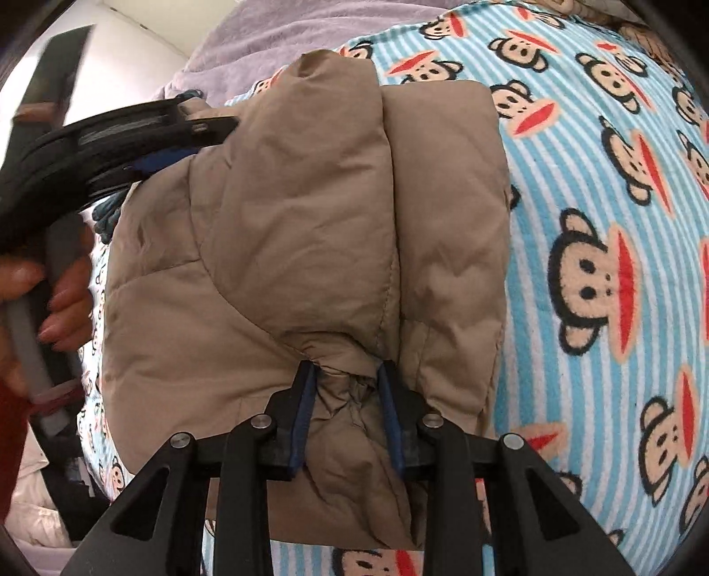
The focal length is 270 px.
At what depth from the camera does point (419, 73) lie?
0.666 ft

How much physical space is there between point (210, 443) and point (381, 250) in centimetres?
9.3

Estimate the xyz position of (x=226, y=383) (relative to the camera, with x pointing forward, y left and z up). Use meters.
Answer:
(0.117, 0.057, -0.038)

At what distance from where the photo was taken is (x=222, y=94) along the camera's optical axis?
1.330 feet

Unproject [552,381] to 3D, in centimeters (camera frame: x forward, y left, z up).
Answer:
(10.8, -10.7, -4.1)

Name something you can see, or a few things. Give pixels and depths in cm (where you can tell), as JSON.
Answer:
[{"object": "blanket", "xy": [598, 221]}, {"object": "jacket", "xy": [301, 212], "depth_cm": 10.3}]

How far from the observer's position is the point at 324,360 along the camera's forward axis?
112mm

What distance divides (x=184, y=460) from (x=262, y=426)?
0.027 m

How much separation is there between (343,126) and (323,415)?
4.77 inches

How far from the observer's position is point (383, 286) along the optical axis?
0.355 feet

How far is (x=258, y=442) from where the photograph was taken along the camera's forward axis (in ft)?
0.219

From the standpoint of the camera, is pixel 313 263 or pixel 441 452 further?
pixel 313 263

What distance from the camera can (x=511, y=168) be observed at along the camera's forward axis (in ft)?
0.470

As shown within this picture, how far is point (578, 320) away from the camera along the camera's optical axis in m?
0.108

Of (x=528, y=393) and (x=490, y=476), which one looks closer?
(x=490, y=476)

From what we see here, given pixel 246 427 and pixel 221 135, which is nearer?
pixel 246 427

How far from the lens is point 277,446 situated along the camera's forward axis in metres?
0.068

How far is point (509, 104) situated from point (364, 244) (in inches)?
8.06
